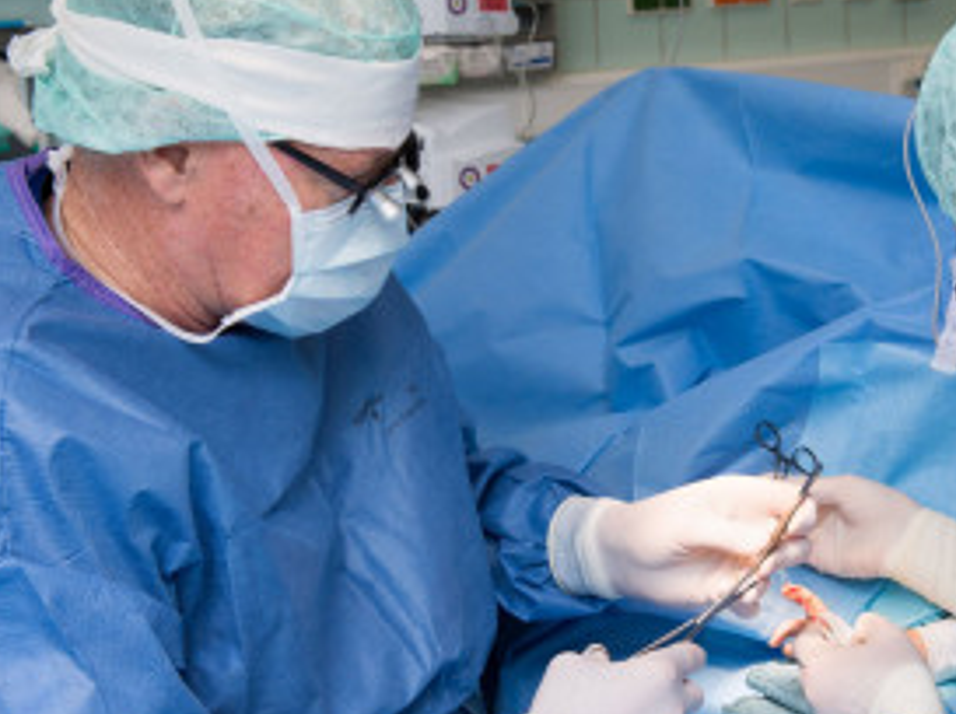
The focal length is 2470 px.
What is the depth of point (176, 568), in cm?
133.5
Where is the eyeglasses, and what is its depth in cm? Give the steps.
Position in the image: (379, 180)
Edge pixels: (274, 148), (425, 194)
Apparent span = sqrt((425 - 274)^2 + (194 - 148)^2) = 158 px
Actual span ≈ 9.1 cm
Depth = focal length * actual span / apparent span = 2470 * 9.1 / 158 = 142.3 cm
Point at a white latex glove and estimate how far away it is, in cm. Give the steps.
Position in the image: (677, 540)
Edge pixels: (548, 558), (814, 523)
Apparent span = sqrt((814 - 548)^2 + (558 - 523)^2) = 268 px
Actual span ≈ 17.2 cm
Depth = focal length * actual span / apparent span = 2470 * 17.2 / 268 = 158.5 cm
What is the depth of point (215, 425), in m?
1.392
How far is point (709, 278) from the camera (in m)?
1.851
